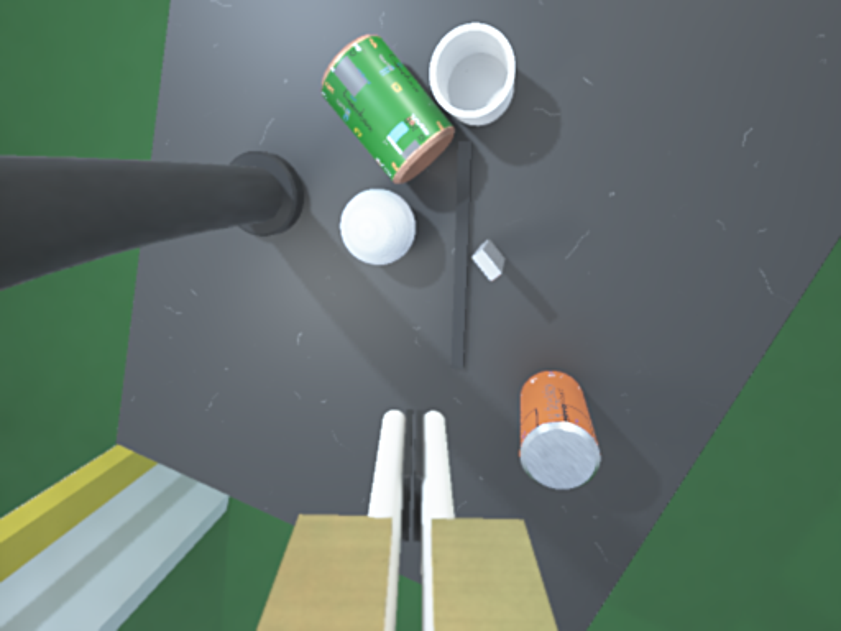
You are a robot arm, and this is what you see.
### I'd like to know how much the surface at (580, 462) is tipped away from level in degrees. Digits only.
0

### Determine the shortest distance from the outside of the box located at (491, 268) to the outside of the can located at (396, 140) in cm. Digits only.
9.7

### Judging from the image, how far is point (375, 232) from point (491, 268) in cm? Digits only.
11.3

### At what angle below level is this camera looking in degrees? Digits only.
70

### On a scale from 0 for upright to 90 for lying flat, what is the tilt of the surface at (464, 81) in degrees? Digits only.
90

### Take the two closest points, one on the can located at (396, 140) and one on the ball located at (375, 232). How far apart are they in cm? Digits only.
1.0

